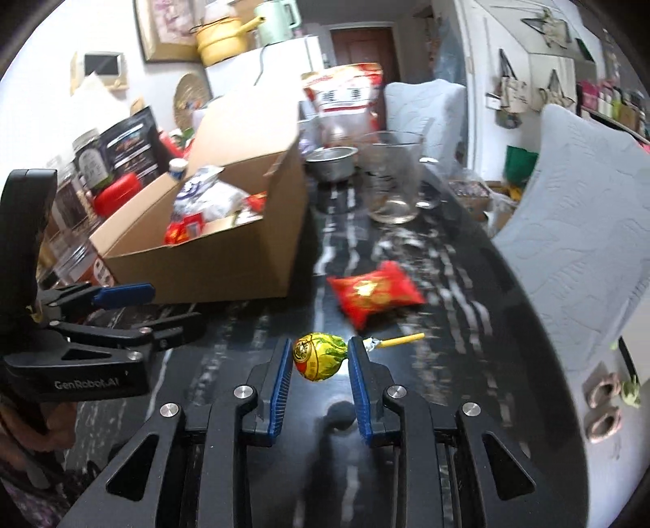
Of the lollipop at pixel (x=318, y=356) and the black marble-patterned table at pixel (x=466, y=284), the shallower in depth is the lollipop.
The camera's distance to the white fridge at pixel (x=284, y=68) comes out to 30.4 inches.
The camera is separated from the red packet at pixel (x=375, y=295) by 7.7 inches.
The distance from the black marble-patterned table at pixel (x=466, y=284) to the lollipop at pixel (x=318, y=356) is 7.0 inches.
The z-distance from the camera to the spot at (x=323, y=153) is 18.3 inches.
